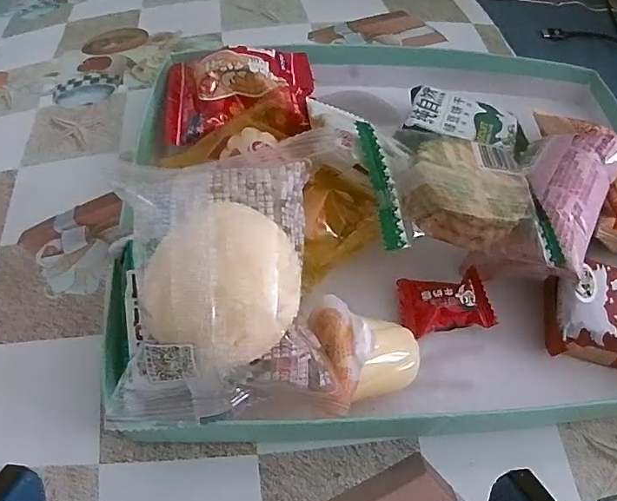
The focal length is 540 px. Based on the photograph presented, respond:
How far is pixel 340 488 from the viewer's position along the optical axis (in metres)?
0.19

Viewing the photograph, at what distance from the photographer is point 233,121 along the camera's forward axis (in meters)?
0.26

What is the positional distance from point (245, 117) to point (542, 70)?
0.682 feet

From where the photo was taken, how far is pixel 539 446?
203 millimetres

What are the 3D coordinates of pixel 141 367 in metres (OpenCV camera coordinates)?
(-0.061, 0.043, 0.186)

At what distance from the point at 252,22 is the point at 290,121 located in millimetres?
163

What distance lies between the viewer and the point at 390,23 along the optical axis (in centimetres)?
38.8

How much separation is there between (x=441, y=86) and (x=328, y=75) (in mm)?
76

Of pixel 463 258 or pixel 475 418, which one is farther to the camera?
pixel 463 258

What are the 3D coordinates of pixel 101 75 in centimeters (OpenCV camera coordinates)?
(-14.4, -12.8, 34.8)

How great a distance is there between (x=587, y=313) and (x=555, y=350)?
2.2 cm

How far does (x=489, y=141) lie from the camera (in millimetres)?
271

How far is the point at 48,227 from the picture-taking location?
0.27 m

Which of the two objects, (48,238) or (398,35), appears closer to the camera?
(48,238)

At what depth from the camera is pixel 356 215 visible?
0.754 feet

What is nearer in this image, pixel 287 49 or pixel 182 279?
pixel 182 279

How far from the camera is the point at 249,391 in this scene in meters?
0.17

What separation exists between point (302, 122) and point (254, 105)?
2.7 cm

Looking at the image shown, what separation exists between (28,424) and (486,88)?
33.6 cm

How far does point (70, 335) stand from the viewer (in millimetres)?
229

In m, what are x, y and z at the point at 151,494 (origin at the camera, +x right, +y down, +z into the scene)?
(-0.061, 0.095, 0.187)

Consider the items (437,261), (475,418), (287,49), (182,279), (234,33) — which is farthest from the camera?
(234,33)

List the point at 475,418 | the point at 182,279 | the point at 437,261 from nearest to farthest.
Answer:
the point at 182,279 → the point at 475,418 → the point at 437,261
